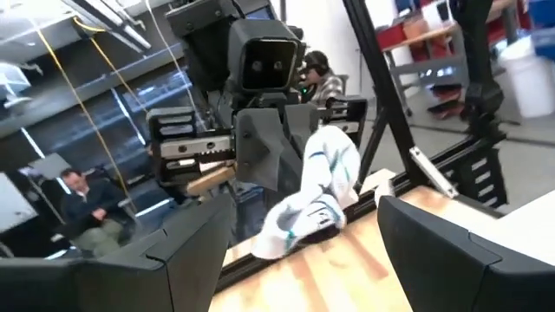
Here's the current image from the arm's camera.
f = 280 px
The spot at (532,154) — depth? The depth is 192.5 cm.
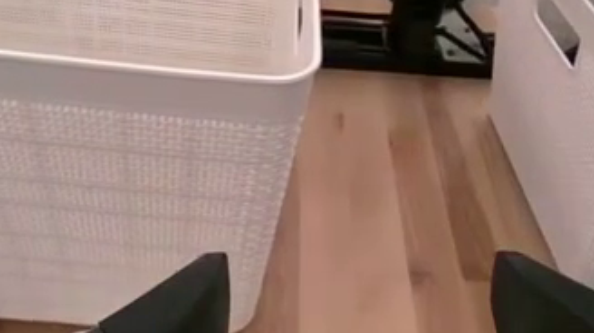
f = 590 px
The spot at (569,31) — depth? The depth is 44.8 cm.
